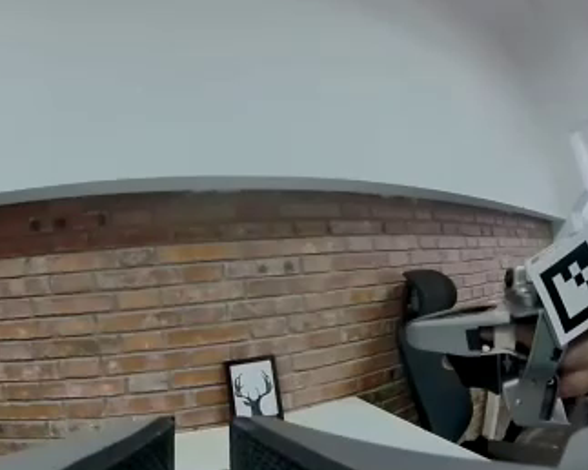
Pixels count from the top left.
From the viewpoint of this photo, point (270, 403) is 0.690 m away.
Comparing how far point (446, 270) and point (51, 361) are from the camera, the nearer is point (51, 361).
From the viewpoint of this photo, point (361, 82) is 0.988 m away.
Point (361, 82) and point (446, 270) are 0.820 m apart.
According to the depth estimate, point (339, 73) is 0.949 m from the camera.
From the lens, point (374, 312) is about 0.968 m away.
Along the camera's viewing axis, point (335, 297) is 0.906 m out.
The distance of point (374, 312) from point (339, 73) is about 0.824 m.
